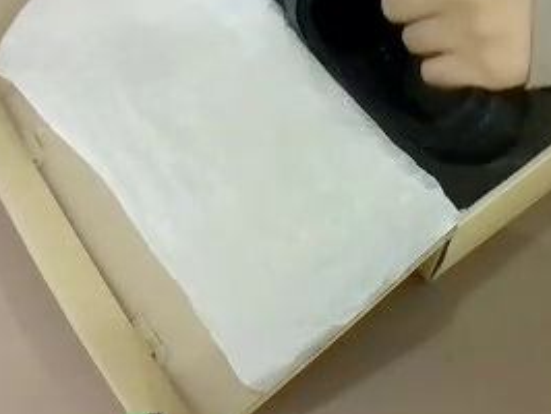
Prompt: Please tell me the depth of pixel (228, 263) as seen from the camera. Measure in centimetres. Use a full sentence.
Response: Pixel (228, 263) lies at roughly 44.5 cm from the camera.

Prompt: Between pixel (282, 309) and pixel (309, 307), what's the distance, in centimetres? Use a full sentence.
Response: The real-world distance between pixel (282, 309) and pixel (309, 307) is approximately 1.7 cm.

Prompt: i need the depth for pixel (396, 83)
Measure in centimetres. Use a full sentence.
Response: Pixel (396, 83) is at a depth of 43.8 cm.

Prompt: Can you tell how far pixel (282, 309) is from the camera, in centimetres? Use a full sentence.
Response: From the viewpoint of this photo, pixel (282, 309) is 42.6 cm away.

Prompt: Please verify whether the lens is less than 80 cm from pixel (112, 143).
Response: Yes.

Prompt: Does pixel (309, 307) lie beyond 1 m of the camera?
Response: No.

